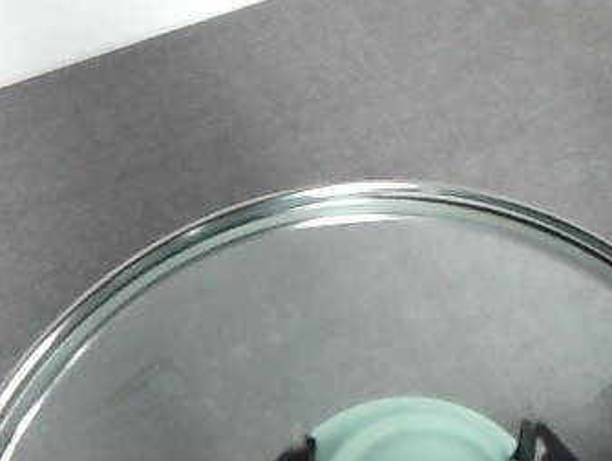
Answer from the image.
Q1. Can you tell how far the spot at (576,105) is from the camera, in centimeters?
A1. 49.4 cm

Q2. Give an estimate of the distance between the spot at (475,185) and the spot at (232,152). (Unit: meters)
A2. 0.140 m

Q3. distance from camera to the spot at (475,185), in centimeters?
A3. 46.9 cm

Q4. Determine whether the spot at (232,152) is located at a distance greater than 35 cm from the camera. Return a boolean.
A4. true

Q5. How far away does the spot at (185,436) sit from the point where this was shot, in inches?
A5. 16.1 in

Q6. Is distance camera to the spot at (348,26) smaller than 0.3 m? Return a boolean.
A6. false

